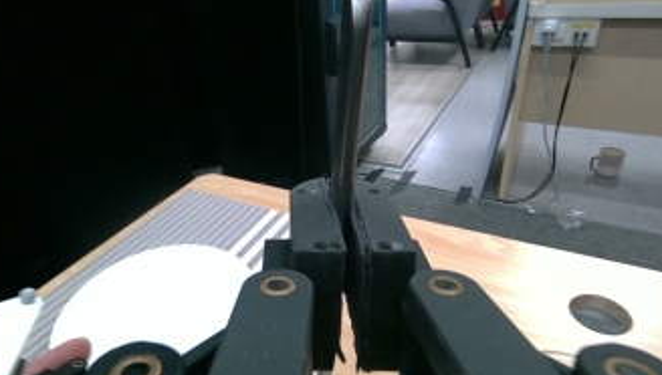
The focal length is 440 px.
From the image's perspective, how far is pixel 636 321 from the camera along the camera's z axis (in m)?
0.410

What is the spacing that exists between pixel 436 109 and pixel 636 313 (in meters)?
2.261

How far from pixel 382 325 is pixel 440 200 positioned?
5.740ft

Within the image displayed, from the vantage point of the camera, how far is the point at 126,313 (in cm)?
43.8

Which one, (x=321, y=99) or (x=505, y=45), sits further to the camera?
(x=505, y=45)

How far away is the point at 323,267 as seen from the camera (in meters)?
0.079

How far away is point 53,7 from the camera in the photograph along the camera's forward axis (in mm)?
1062

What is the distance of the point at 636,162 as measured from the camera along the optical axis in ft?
6.377

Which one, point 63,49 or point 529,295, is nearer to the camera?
point 529,295

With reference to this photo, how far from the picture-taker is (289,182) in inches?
66.23

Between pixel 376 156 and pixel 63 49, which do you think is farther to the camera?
pixel 376 156

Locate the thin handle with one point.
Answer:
(348, 77)

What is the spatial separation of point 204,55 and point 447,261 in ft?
4.181

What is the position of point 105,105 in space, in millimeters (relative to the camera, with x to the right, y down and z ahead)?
(-667, -243, 1251)

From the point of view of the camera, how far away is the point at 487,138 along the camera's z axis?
223.7cm

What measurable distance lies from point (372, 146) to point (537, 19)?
39.28 inches

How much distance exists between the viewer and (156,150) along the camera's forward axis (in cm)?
145.3

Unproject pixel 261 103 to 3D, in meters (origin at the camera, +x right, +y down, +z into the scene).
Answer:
(-0.251, -0.299, 1.554)
